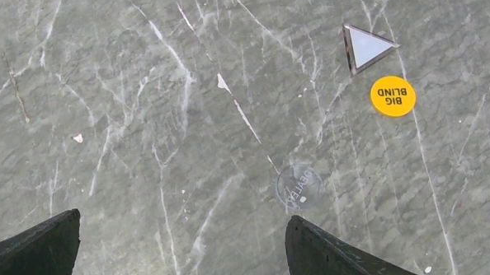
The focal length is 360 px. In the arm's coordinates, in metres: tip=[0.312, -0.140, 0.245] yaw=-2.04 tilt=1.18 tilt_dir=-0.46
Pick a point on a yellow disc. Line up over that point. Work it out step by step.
Yellow disc: pixel (393, 94)
Spot straight below the gripper: (198, 259)
Error right in the picture: about 0.221 m
Error up in the picture: about 0.183 m
Picture right, in the arm's axes = (cos(yaw), sin(yaw)) = (cos(-2.04), sin(-2.04)) = (-0.452, -0.892)
Picture up, in the arm's axes = (-sin(yaw), cos(yaw)) = (0.892, -0.452)
Move = error right * picture right + error up * picture up = 0.221 * (-0.452, -0.892) + 0.183 * (0.892, -0.452) = (0.063, -0.280) m
Target = tip + move = (0.312, -0.140) + (0.063, -0.280) = (0.375, -0.420) m
Distance to move = sqrt(0.063^2 + (-0.280)^2) = 0.287 m
Lined up before the move (within 0.02 m)? 0.287 >= 0.02, so no
